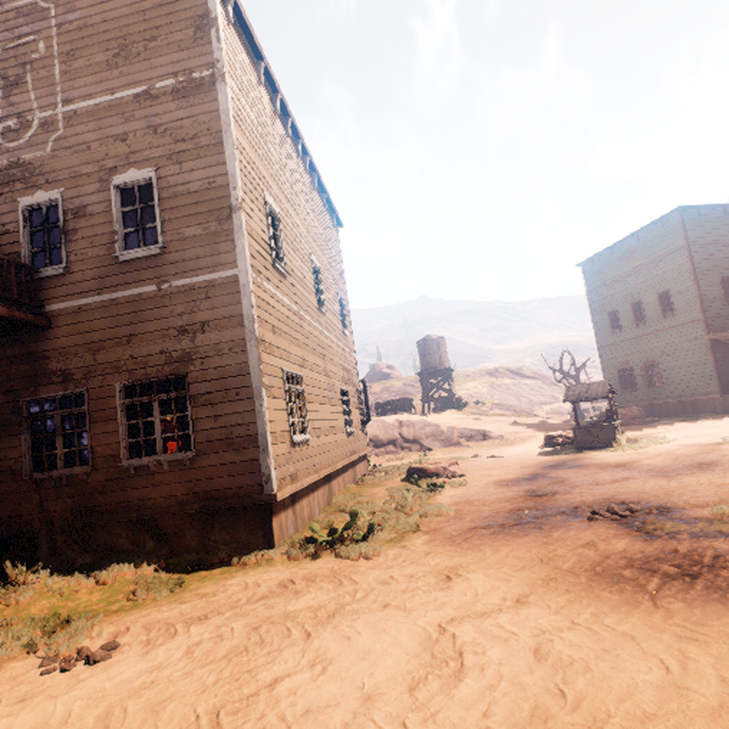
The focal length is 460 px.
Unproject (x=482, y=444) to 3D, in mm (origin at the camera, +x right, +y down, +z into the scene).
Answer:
(6151, 4177, 23836)

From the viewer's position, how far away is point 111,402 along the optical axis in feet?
27.7

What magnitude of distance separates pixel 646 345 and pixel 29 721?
103ft

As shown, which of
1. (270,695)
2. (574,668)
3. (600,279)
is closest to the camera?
(574,668)

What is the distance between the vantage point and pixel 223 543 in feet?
26.1

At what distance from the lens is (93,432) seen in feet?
27.6

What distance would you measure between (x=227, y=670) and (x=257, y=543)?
4.04 m

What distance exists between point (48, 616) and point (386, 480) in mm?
10874

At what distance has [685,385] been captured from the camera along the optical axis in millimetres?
25507

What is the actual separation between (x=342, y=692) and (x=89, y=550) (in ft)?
23.0

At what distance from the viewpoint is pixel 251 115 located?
10252 mm

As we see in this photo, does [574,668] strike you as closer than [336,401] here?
Yes

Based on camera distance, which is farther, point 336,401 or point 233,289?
point 336,401

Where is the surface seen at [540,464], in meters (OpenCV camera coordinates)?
(5.47, 3.13, 14.26)

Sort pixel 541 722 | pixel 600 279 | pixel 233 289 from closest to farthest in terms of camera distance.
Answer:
pixel 541 722 < pixel 233 289 < pixel 600 279

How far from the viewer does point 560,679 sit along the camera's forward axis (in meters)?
3.13

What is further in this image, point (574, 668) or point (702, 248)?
point (702, 248)

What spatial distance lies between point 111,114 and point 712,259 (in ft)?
93.1

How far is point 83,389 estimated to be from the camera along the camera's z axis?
8.51 metres

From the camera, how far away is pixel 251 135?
32.8ft

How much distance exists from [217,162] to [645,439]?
52.8 feet

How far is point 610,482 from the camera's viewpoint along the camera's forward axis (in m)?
9.83

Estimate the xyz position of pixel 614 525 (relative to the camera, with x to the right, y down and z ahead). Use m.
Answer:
(3.63, 2.35, 6.61)
